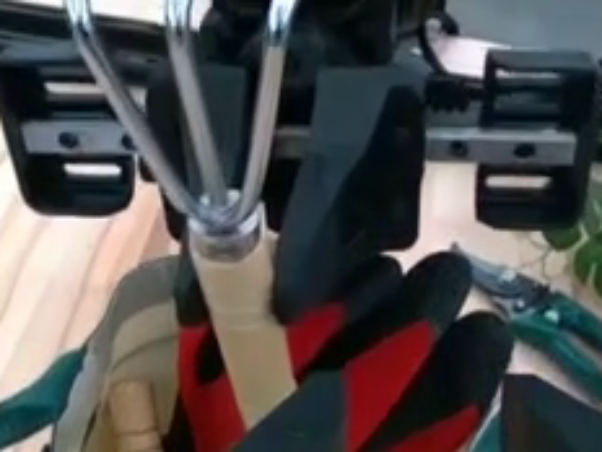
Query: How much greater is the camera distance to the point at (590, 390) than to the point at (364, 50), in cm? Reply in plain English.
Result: 20.6 cm farther.
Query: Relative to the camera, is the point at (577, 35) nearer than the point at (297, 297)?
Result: No
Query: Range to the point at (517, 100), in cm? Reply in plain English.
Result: Estimated at 26.0 cm.
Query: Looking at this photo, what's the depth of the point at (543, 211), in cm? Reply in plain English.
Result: I'd estimate 27.2 cm.
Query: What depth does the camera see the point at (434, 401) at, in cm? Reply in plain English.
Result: Its depth is about 22.8 cm.
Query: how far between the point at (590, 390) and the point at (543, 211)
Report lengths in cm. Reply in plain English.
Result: Somewhere around 24.6 cm.
